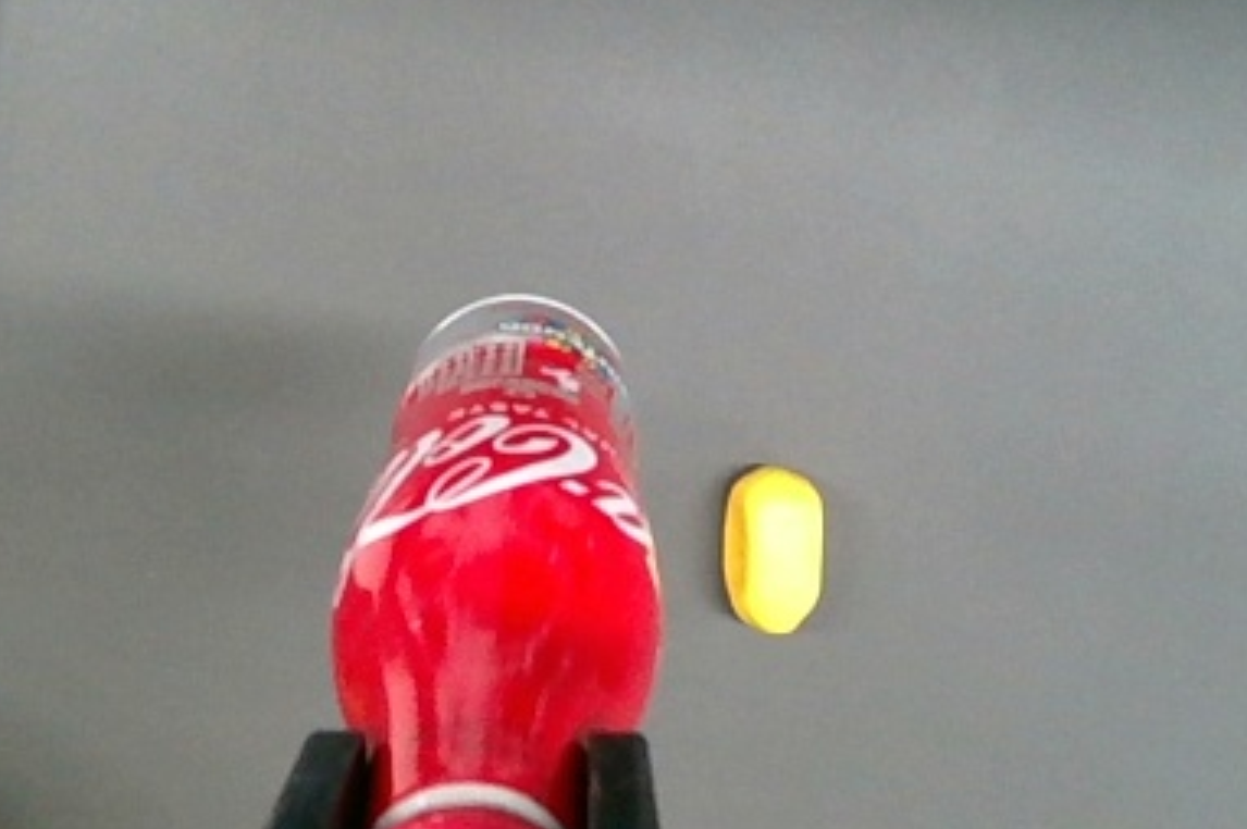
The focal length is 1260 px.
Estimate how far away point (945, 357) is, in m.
0.615
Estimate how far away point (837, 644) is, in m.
0.651
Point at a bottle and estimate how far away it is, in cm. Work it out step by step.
Pixel: (497, 602)
Endpoints: (343, 711), (640, 714)
Span in the image = sqrt((640 - 343)^2 + (714 - 711)^2) = 297 px
True span ≈ 3.8 cm
Depth = focal length * true span / span in the image = 1260 * 3.8 / 297 = 16.1 cm
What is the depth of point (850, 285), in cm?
60.7
